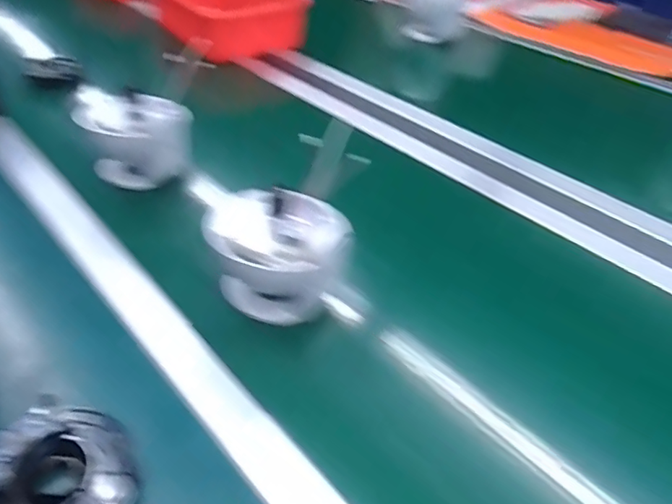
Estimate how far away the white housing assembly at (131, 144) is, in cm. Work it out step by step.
Edges: (70, 117), (193, 117)
Actual span: about 14.9 cm
Apparent span = 193 - 70 = 123 px
Focal length: about 550 px
Distance = focal length * actual span / apparent span = 550 * 14.9 / 123 = 66.6 cm
